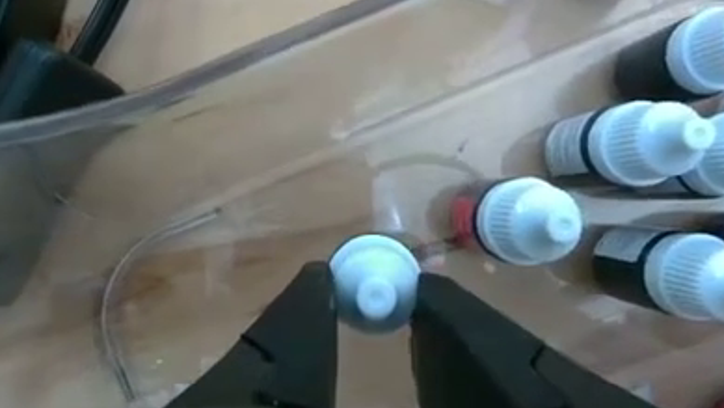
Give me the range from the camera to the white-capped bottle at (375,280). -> 10.5 cm
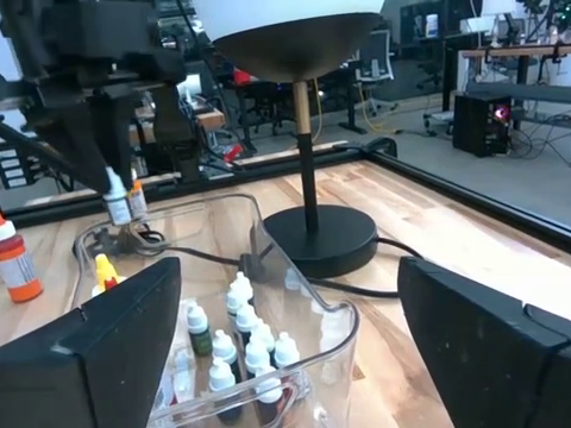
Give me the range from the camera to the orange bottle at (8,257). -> 42.2 cm
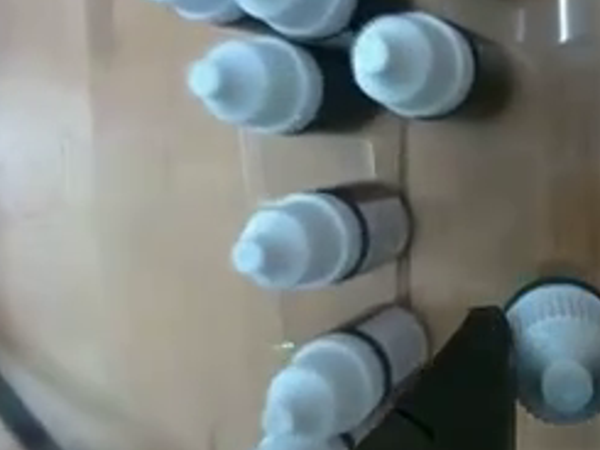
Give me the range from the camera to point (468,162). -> 17.8 cm
